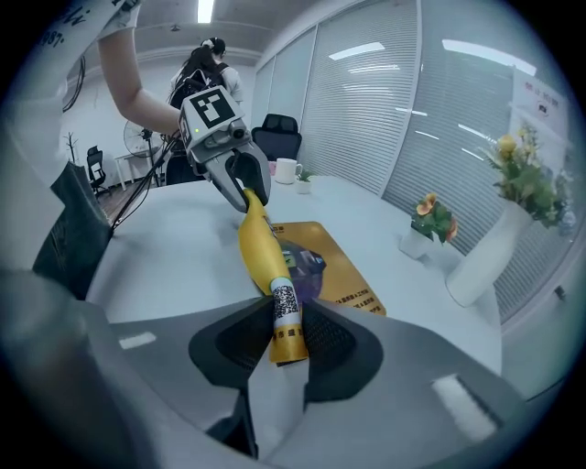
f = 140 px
Input: What's the camera's distance to the QR-code label at (285, 301), in mm? A rough figure will do. Just the number.
Output: 105
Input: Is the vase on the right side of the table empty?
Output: No, it has flowers and greenery in it.
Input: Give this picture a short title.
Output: Two grippers on one object
Input: how far behind the spot at pixel (224, 122), depth-wise, is the spot at pixel (238, 141), in mm? A rough figure will do. Just the number.
Output: 37
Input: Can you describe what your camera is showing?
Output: My gripper and another gripper are both at a yellow, banana-like object with a QR code over a white table, with a yellow-brown mat, flowers and a mug nearby in an office.
